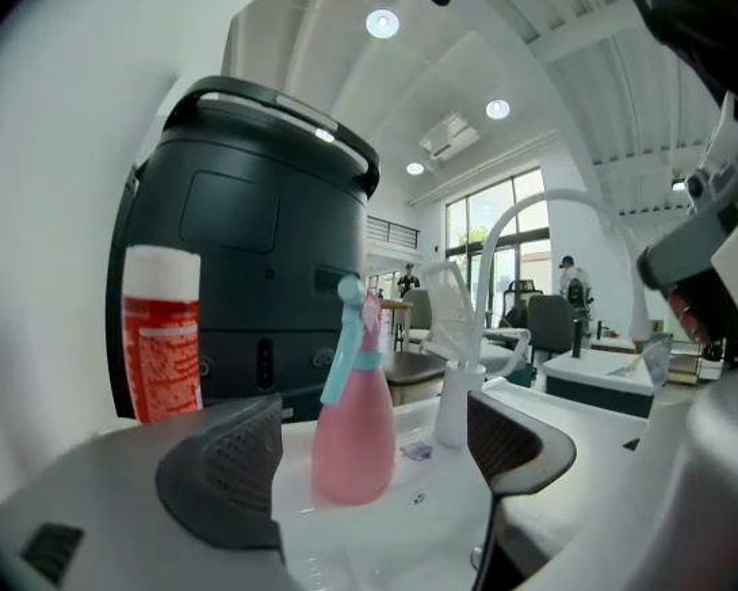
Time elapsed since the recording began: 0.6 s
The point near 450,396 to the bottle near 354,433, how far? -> 160 millimetres.
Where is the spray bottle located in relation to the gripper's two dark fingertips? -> The spray bottle is between the gripper's two dark fingertips, beyond them in the view.
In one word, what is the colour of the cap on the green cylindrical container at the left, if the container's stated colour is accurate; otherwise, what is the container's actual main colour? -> Red
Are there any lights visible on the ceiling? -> Yes, there are.
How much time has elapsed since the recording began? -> The time elapsed since the recording began is 0.6 seconds.
